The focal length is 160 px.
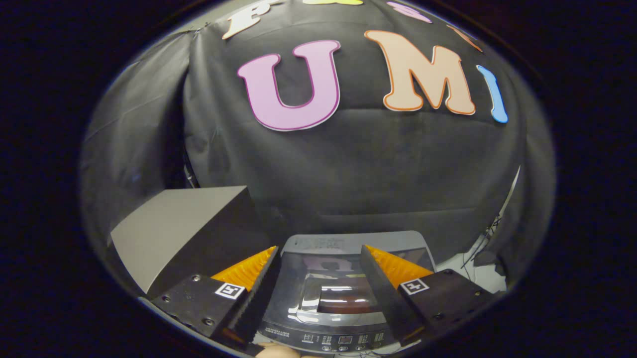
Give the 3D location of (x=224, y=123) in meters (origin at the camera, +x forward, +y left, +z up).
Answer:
(0.393, 0.297, 0.216)

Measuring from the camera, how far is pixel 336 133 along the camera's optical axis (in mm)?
357

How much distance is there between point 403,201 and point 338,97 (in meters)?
0.353

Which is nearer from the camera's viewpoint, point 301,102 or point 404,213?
point 301,102

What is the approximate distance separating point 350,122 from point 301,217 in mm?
351

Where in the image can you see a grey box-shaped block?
(179, 238)

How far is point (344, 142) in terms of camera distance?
36.6 cm

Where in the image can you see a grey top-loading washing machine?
(326,298)

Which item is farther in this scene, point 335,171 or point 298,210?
point 298,210

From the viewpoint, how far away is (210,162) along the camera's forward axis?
0.455 m

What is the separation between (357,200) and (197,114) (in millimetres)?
614

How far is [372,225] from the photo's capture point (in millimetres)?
481

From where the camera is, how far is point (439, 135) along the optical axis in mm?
308

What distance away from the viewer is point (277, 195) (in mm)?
481

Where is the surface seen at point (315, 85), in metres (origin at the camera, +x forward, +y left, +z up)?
(0.298, 0.017, 0.255)

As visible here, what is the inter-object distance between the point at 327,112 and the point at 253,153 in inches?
9.63

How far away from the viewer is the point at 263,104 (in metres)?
0.350

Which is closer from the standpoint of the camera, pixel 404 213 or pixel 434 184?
pixel 434 184

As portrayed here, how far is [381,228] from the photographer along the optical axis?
1.579ft
